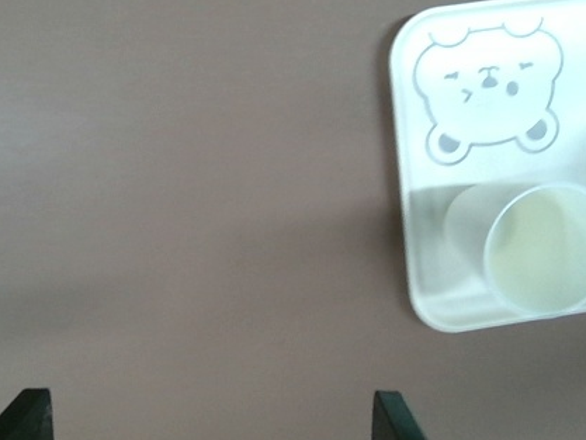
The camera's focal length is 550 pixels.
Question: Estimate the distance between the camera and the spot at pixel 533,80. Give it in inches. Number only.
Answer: 15.0

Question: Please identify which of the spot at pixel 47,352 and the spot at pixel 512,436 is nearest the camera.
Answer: spot at pixel 47,352

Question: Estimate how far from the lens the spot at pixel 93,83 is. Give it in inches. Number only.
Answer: 13.7

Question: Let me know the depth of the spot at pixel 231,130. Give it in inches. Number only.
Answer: 14.4

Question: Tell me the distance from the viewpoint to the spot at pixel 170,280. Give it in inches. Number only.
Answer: 14.9

